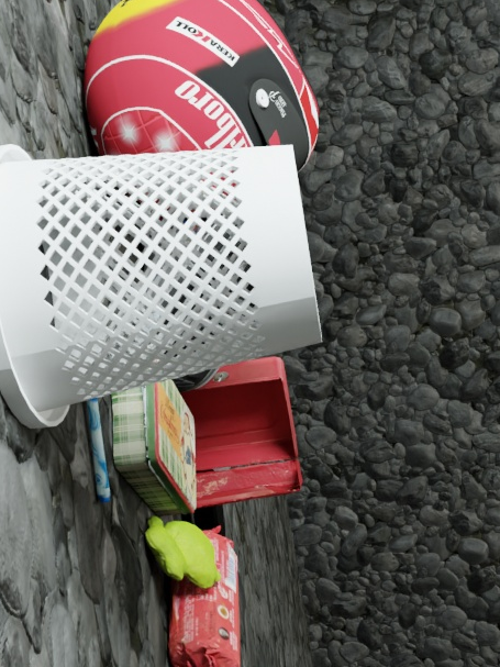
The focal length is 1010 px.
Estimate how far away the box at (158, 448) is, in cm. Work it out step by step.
Edges: (156, 382), (159, 516)
Actual span ≈ 13.3 cm
Span in pixels = √((159 − 156)² + (516 − 382)²) = 134 px
Distance from the camera = focal length × actual span / span in pixels = 1010 × 13.3 / 134 = 100.2 cm
